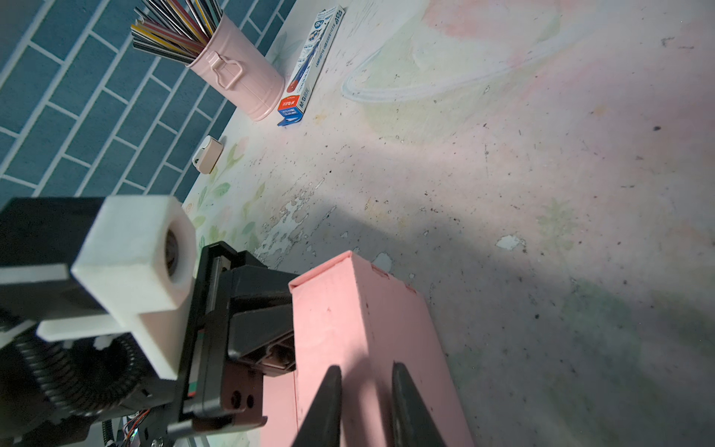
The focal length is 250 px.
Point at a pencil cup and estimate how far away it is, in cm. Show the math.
Position in the image: (229, 64)
Edge pixels: (222, 93), (258, 50)
Apparent span = sqrt((258 - 222)^2 + (93 - 50)^2) = 56 px
Real span ≈ 8.5 cm
Depth = focal length * real span / apparent span = 250 * 8.5 / 56 = 37.9 cm
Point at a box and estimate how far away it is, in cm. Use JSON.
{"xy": [304, 76], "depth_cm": 38.8}
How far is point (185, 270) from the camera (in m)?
0.10
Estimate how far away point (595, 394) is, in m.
0.14
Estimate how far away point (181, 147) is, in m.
0.54
